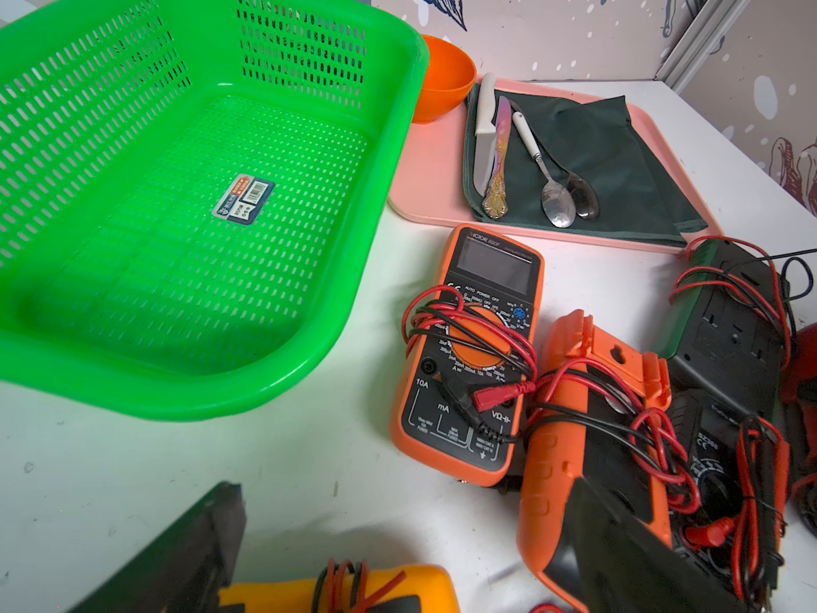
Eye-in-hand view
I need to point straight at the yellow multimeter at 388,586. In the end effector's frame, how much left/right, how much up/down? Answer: left by 0.8 centimetres, down by 8.9 centimetres
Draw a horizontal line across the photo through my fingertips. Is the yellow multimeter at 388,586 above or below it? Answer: below
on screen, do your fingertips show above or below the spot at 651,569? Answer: above
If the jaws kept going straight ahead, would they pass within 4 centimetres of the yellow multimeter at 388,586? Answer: nope
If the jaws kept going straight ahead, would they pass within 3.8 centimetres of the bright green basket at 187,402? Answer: nope
